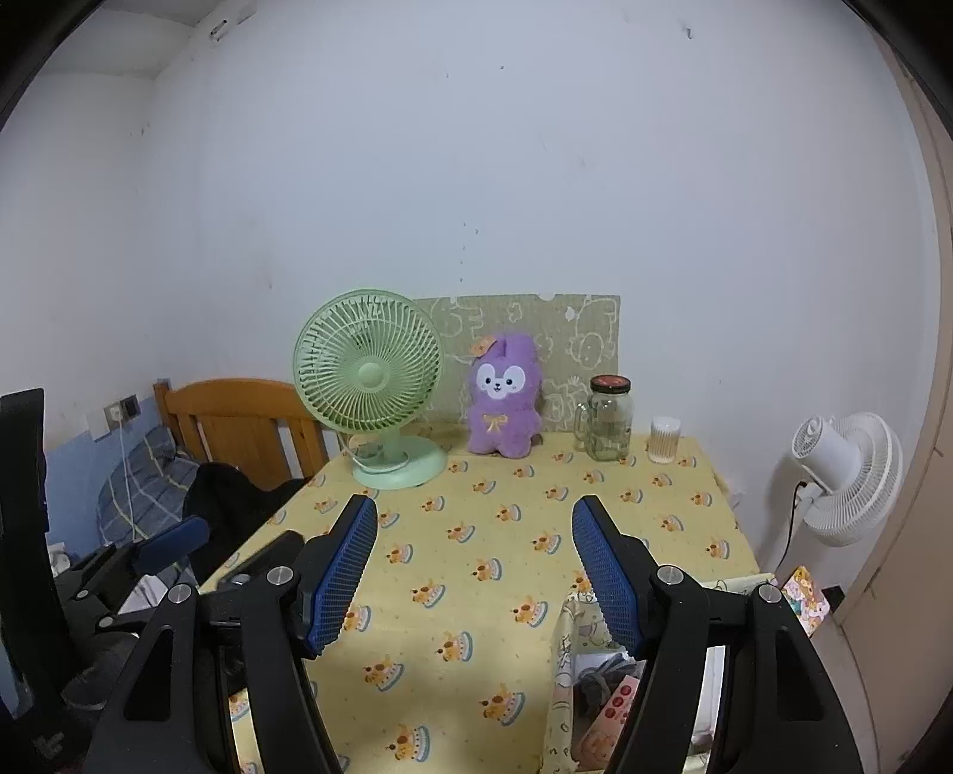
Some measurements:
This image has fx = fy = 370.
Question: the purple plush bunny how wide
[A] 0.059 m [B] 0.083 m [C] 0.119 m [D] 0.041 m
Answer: [C]

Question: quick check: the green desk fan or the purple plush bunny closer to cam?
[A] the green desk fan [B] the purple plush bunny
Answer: [A]

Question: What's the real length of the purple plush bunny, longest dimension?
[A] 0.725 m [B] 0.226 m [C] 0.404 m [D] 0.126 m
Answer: [B]

